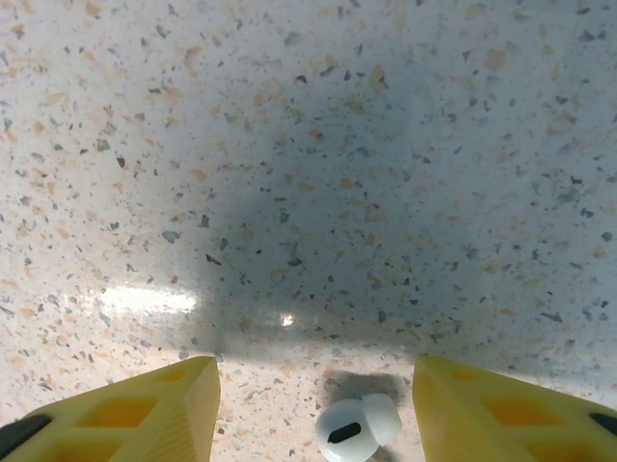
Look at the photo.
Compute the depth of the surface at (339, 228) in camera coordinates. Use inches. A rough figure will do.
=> 4 inches
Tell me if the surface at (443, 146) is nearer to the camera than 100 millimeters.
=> yes
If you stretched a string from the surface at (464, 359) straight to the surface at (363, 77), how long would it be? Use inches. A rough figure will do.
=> 3 inches
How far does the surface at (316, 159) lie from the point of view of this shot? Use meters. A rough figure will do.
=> 0.09 meters
